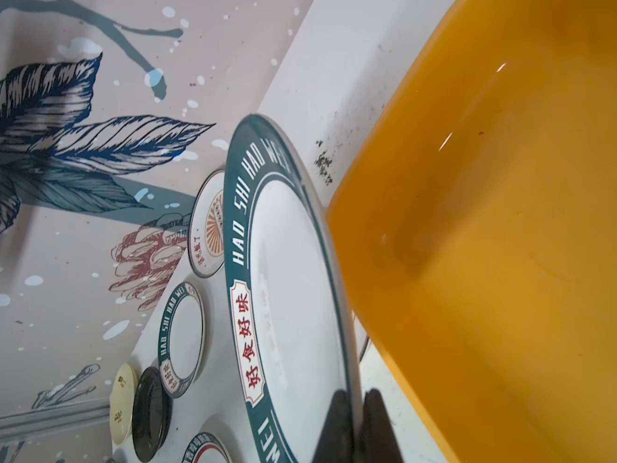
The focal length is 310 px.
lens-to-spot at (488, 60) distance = 0.226 m.
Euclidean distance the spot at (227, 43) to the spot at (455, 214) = 0.431 m.
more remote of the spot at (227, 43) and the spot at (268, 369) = The spot at (227, 43).
